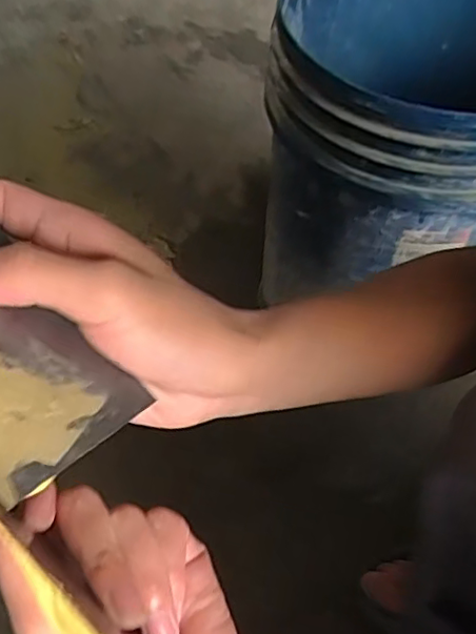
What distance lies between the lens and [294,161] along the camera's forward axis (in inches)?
26.97

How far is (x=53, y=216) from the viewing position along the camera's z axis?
0.857ft

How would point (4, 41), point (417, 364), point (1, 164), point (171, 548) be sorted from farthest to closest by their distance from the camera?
point (4, 41)
point (1, 164)
point (417, 364)
point (171, 548)

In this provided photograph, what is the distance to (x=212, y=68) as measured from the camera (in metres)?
1.319

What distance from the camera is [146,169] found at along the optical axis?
44.11 inches

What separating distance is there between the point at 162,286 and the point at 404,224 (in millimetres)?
437

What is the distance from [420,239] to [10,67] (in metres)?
0.880

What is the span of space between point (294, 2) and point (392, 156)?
0.737 feet

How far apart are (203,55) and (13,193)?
119.6 centimetres

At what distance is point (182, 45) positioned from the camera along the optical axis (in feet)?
4.546

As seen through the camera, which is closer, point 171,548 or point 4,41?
point 171,548

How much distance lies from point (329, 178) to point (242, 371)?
417 mm

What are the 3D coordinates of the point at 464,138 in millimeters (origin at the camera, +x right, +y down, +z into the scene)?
(175, -132, 566)

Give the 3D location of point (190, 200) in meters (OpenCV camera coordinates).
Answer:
(-0.081, -0.176, 1.091)

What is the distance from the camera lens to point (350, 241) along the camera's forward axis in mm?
684

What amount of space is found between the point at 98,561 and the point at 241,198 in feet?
3.078

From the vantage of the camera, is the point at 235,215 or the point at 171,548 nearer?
the point at 171,548

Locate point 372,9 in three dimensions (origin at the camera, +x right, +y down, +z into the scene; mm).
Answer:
(139, -317, 801)

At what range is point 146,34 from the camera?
140.2cm

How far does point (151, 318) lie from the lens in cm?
23.8

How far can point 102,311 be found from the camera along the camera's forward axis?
23.1 centimetres

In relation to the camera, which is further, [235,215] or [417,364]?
[235,215]

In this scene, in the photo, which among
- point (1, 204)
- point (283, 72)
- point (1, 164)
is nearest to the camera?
point (1, 204)
